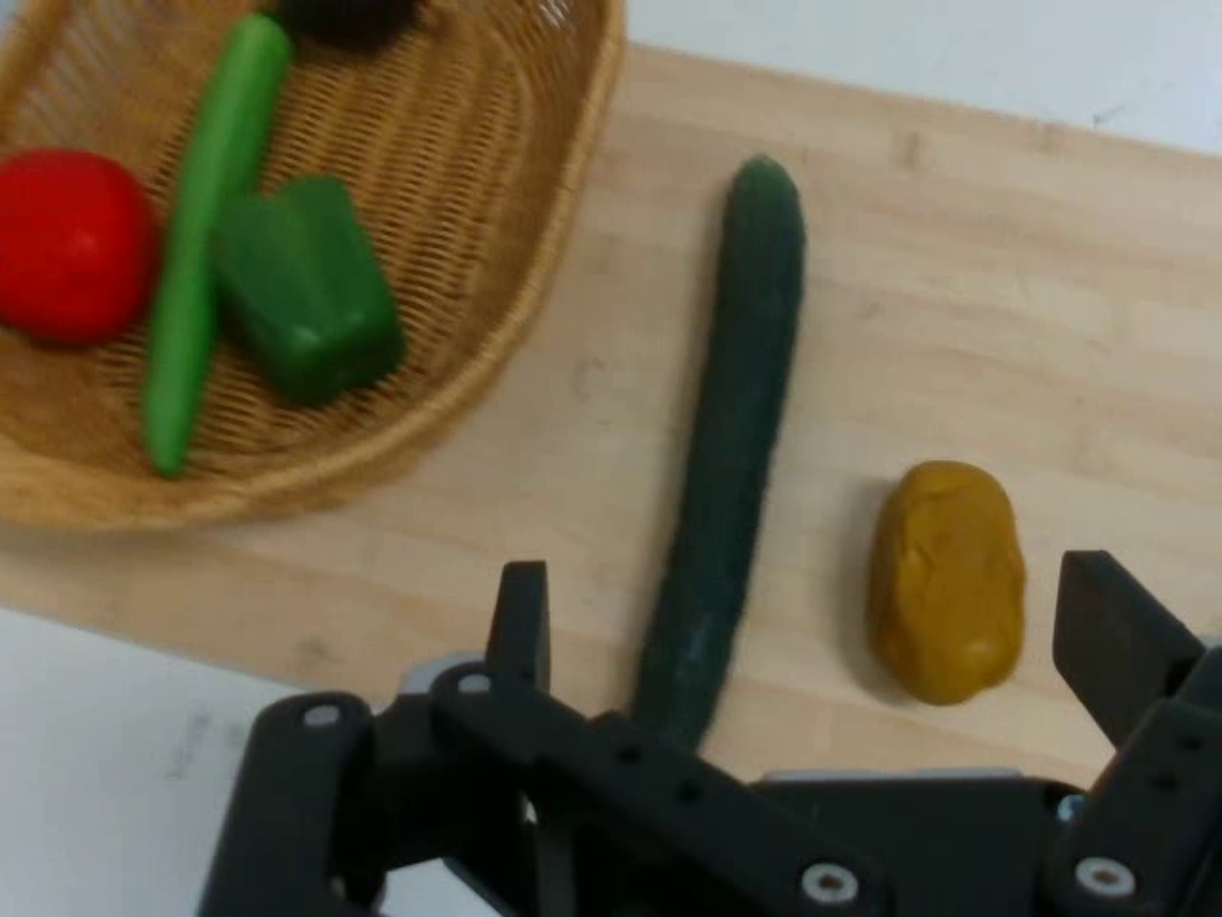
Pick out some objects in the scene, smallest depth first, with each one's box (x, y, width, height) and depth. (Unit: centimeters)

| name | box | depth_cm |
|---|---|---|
| yellow brown potato | [867, 460, 158, 245] | 41.6 |
| dark green cucumber | [632, 157, 174, 592] | 42.3 |
| green bell pepper | [212, 176, 195, 229] | 45.6 |
| red tomato | [0, 149, 157, 197] | 46.5 |
| long green vegetable | [143, 13, 151, 463] | 52.4 |
| wooden board | [0, 50, 1222, 731] | 52.6 |
| wicker basket | [0, 0, 624, 529] | 56.1 |

